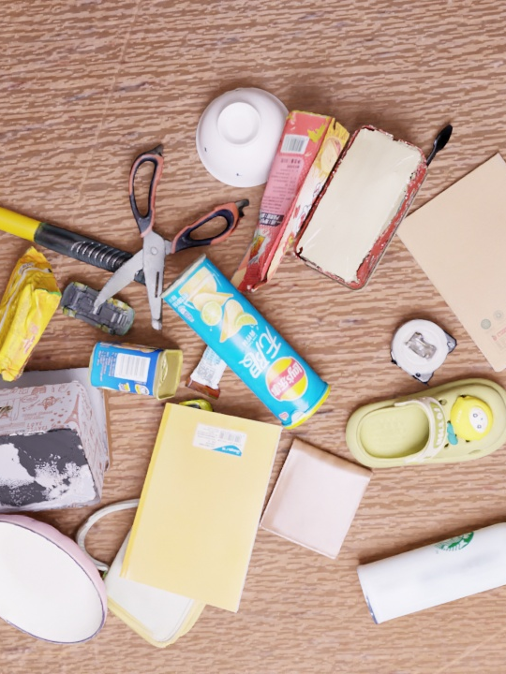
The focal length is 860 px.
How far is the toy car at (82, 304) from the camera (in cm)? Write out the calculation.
Opposite edges: (62, 293), (132, 324)
Real span ≈ 9.1 cm
Span in pixels = √((132 - 62)² + (324 - 293)²) = 77 px
Distance from the camera = focal length · real span / span in pixels = 860 · 9.1 / 77 = 101.6 cm
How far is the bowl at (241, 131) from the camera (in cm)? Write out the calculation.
Opposite edges: (241, 88), (241, 188)
Real span ≈ 11.5 cm
Span in pixels = 188 - 88 = 100 px
Distance from the camera = focal length · real span / span in pixels = 860 · 11.5 / 100 = 98.9 cm
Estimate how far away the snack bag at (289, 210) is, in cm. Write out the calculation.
Opposite edges: (317, 113), (254, 290)
Real span ≈ 20.9 cm
Span in pixels = √((317 - 254)² + (290 - 113)²) = 188 px
Distance from the camera = focal length · real span / span in pixels = 860 · 20.9 / 188 = 95.6 cm
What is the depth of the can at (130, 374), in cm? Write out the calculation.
Opposite edges: (89, 365), (180, 376)
Real span ≈ 10.5 cm
Span in pixels = √((180 - 89)² + (376 - 365)²) = 92 px
Distance from the camera = focal length · real span / span in pixels = 860 · 10.5 / 92 = 98.2 cm
